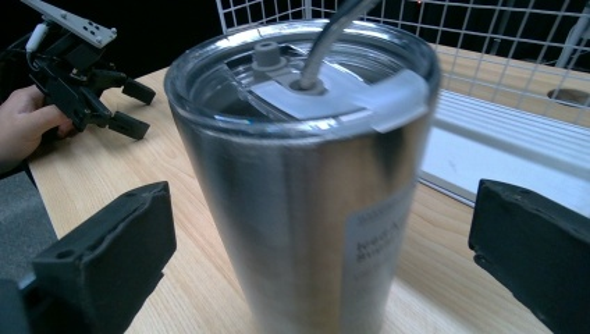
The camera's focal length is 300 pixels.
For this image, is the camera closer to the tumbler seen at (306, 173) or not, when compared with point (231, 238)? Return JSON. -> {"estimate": true}
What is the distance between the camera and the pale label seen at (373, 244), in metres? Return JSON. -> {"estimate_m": 0.103}
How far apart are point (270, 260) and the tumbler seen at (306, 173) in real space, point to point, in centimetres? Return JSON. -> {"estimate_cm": 4.5}
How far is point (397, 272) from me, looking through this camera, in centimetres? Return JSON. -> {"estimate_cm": 21.2}
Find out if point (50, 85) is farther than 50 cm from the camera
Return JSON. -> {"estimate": false}
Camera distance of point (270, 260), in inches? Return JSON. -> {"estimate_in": 4.2}
